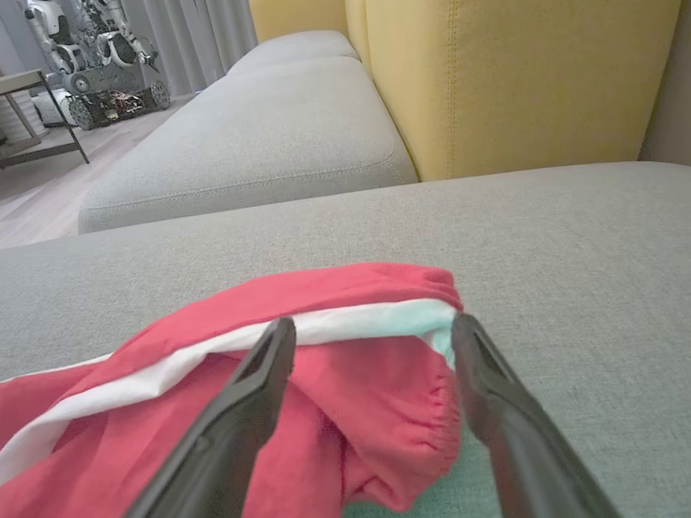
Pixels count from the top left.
The camera sees the point at 317,365 at a depth of 14.9 cm.
Between the point at 186,371 and the point at 235,134, the lens is nearest to the point at 186,371.
The camera sees the point at 86,42 at a depth of 305.9 cm.
In camera coordinates, the point at 12,27 has a depth of 316.8 cm.
Measured from the camera, the point at 70,470 is 16.2 cm away.
The z-distance from the camera to the point at 43,252 is 42.0 cm.
The estimated distance from the point at 86,42 to the point at 70,470 is 380.6 cm.
